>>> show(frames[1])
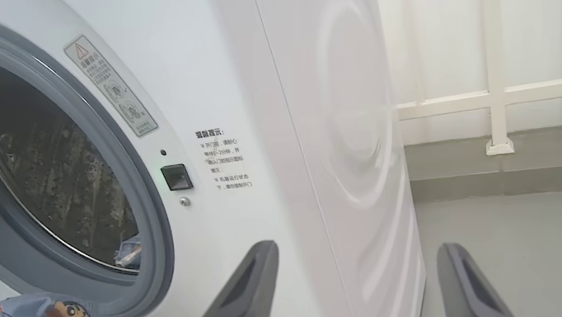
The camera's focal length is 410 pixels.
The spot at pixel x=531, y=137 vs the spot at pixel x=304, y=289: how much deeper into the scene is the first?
approx. 0.824 m
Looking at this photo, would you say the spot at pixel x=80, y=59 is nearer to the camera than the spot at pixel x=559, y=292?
yes
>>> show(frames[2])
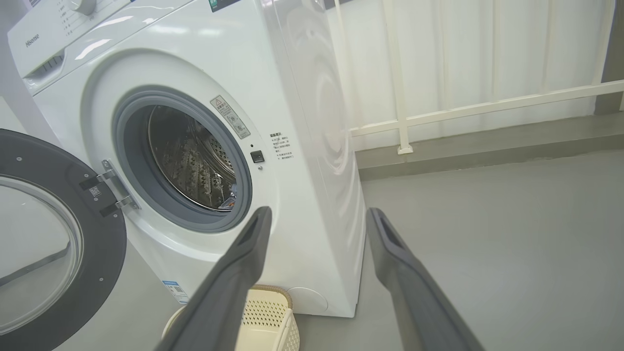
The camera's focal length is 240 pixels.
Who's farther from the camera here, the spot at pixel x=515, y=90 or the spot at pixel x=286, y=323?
the spot at pixel x=515, y=90
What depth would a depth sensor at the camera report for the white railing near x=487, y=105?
approx. 1.109 m
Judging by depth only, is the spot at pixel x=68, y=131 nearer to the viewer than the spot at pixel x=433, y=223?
yes
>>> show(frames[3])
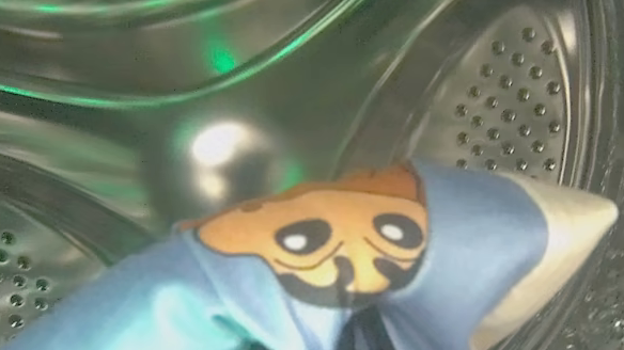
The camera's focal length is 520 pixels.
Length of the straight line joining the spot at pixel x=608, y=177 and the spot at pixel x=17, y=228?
approx. 0.389 m
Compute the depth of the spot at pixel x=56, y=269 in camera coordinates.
approx. 0.339 m
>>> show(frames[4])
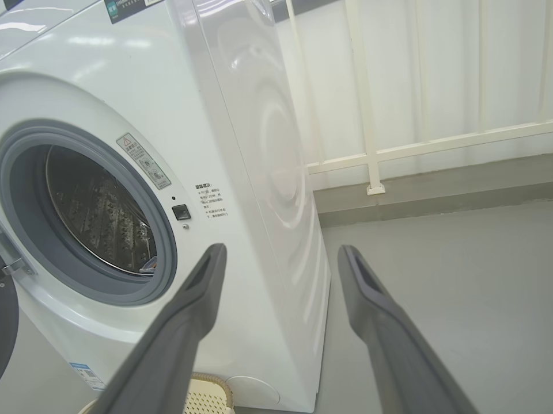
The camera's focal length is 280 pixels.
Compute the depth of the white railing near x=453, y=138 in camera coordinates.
approx. 1.138 m
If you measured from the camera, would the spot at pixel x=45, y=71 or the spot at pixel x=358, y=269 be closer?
the spot at pixel x=358, y=269
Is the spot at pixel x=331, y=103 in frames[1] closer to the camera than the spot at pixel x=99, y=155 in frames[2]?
yes
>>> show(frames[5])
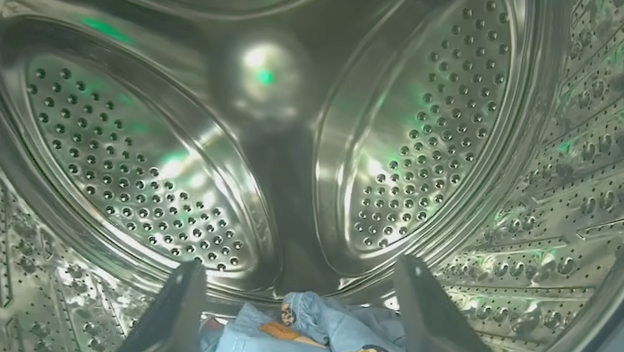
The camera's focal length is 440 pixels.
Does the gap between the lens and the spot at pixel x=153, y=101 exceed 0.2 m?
yes
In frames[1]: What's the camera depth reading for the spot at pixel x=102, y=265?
approx. 0.594 m
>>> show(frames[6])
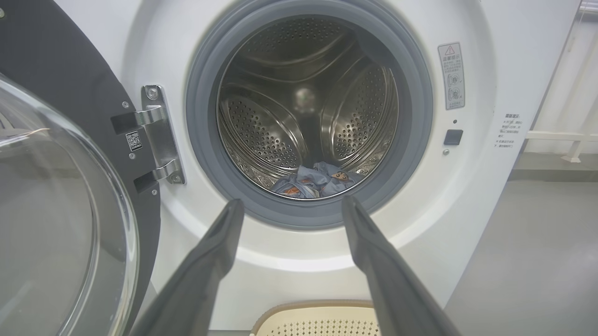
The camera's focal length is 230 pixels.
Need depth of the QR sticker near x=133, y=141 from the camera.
approx. 0.259 m
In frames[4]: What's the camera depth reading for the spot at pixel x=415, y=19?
approx. 1.035 m
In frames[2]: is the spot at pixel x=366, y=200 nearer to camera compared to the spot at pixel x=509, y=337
no
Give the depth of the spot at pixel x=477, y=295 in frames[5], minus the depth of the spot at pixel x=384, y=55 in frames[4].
-0.712 m
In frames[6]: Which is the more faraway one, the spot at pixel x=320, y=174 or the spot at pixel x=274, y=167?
the spot at pixel x=274, y=167
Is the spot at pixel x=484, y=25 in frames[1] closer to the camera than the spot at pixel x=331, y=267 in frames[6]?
no
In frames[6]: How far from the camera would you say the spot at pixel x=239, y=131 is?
approx. 0.691 m
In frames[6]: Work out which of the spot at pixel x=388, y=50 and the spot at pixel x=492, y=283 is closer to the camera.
the spot at pixel x=388, y=50
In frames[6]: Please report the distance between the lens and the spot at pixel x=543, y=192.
approx. 1.097 m
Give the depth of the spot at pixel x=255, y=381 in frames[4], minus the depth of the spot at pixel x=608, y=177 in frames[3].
0.154 m
